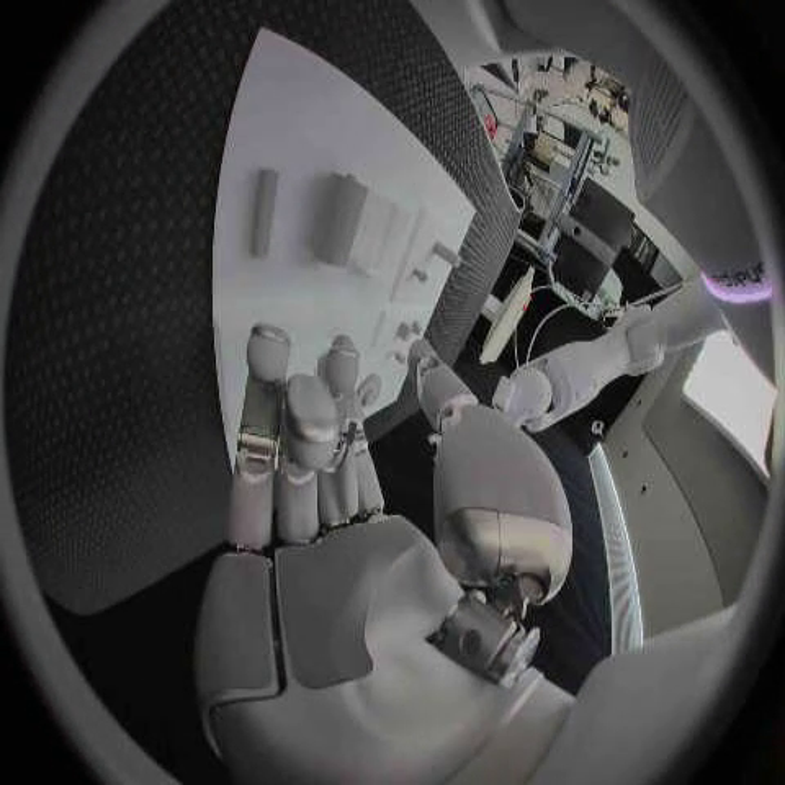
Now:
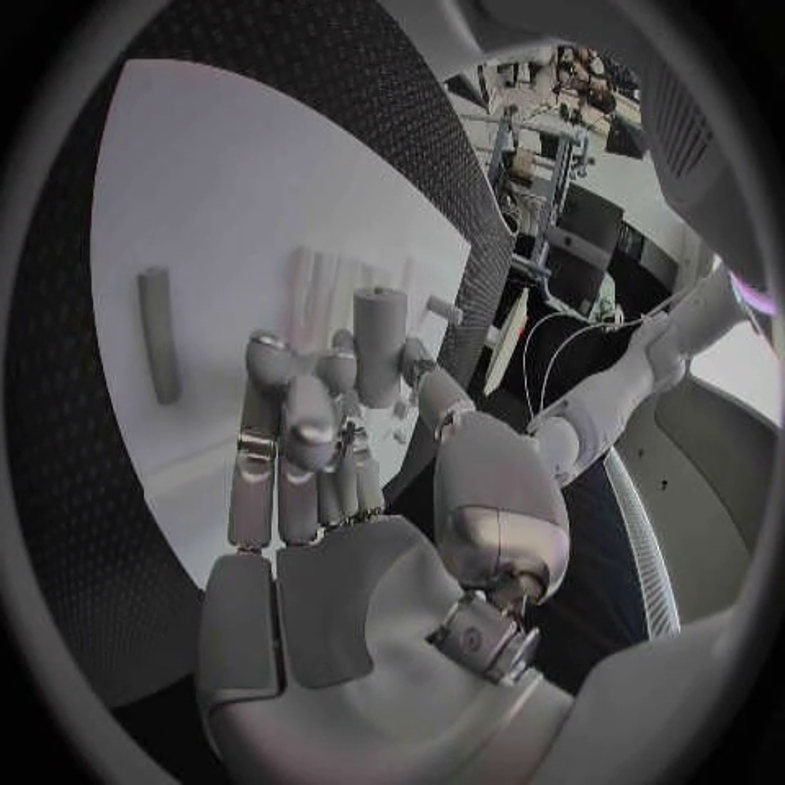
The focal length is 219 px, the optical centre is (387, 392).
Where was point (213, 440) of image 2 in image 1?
[269, 304]
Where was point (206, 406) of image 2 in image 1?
[271, 275]
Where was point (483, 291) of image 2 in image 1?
[485, 254]
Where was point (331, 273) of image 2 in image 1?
[367, 204]
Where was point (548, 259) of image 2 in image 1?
[557, 245]
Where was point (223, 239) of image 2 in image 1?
[306, 164]
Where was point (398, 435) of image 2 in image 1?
[399, 356]
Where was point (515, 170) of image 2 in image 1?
[536, 153]
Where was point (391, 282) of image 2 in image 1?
[409, 221]
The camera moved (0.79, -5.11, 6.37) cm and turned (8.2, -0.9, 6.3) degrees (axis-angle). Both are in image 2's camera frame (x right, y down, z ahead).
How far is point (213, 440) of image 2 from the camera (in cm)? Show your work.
Match in image 1: (269, 304)
Lens distortion: too large to triangulate
Depth: about 11.6 cm
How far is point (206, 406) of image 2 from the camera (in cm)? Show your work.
Match in image 1: (271, 275)
Lens distortion: too large to triangulate
Depth: about 10.6 cm
